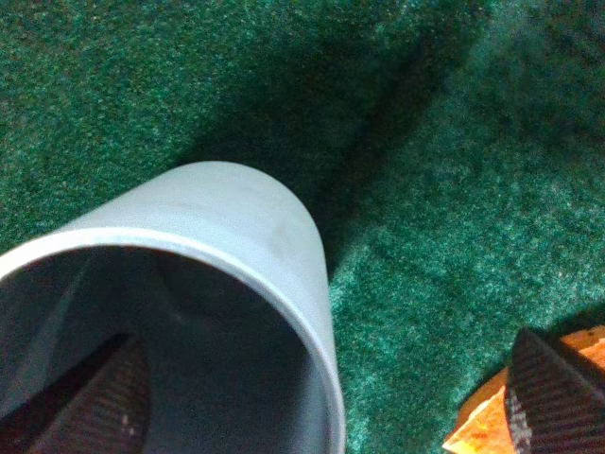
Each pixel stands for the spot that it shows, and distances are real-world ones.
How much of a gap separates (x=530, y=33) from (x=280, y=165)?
8.7cm

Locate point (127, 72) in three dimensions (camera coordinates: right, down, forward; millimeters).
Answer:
(-55, -48, 182)

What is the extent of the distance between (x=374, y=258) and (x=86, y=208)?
0.099m

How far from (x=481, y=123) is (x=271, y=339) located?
0.100 metres

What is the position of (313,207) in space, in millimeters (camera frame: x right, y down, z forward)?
(4, -6, 193)

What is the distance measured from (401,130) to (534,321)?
0.083 m

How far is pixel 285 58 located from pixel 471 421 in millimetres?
141

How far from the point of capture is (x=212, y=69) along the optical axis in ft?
0.597

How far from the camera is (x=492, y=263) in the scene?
19.8 cm

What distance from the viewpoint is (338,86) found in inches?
7.22

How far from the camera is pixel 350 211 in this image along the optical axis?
0.635ft

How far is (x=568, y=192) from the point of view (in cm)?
19.1

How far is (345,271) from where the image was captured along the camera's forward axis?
0.199 meters

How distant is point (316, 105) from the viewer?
0.185 m

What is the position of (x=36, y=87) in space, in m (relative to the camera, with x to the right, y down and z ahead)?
(-0.084, -0.043, 0.184)

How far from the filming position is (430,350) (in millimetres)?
207

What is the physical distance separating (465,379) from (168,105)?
0.463ft

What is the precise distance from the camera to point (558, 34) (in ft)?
0.586
